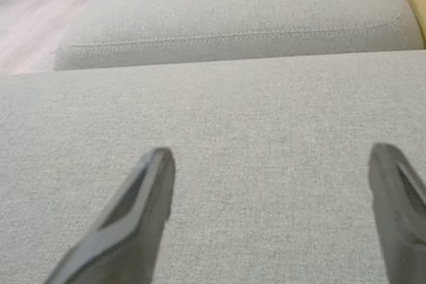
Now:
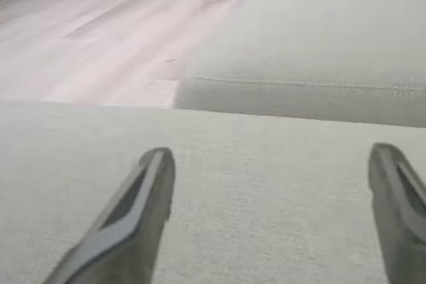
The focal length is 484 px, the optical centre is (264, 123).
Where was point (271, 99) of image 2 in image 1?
[145, 57]
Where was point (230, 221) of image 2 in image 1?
[99, 137]
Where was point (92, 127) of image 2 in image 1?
out of view
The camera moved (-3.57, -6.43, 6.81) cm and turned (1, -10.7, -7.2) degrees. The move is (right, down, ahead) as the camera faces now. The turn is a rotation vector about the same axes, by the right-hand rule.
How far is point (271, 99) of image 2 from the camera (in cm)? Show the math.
Match in image 1: (145, 57)
Lens distortion: small
Corrected for the turn = (145, 57) rotated by (-1, 10.7, 7.2) degrees = (246, 59)
Disparity in y = 59 - 99 = -40 px
Pixels from centre = 59 - 123 = -64 px
Depth = (focal length × move down - pixels from centre × move ahead) / disparity = (484 × (-6.43) - (-64) × 6.81) / (-40) = (-3112.12 - (-435.84)) / (-40) = -2676.28 / (-40) = 66.9 cm
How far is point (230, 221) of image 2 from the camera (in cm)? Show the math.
Match in image 1: (99, 137)
Lens distortion: small
Corrected for the turn = (99, 137) rotated by (-1, 10.7, 7.2) degrees = (194, 130)
Disparity in y = 130 - 221 = -91 px
Pixels from centre = 130 - 123 = 7 px
Depth = (focal length × move down - pixels from centre × move ahead) / disparity = (484 × (-6.43) - 7 × 6.81) / (-91) = (-3112.12 - 47.67) / (-91) = -3159.79 / (-91) = 34.7 cm
